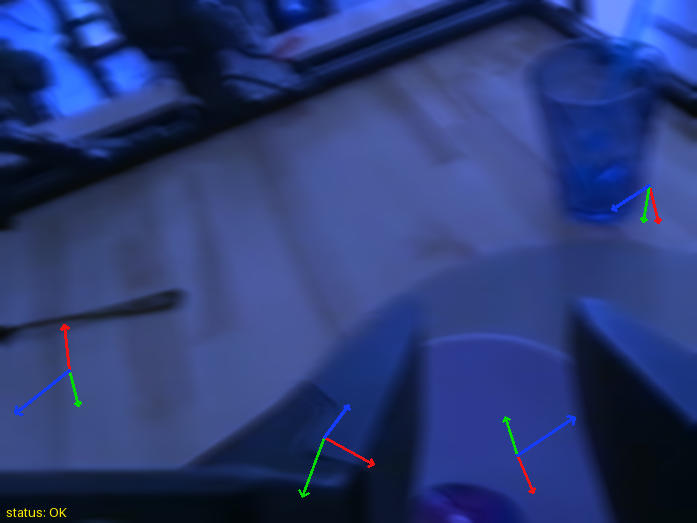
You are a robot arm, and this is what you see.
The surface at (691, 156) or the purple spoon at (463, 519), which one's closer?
purple spoon at (463, 519)
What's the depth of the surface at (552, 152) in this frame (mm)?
452
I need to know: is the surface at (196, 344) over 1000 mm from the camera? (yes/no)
No.
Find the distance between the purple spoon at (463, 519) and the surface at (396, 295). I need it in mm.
196
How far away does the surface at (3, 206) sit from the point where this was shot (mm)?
481
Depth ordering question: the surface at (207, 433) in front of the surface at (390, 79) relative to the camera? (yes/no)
Yes.
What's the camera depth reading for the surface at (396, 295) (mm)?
479
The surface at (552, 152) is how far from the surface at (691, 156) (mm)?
135
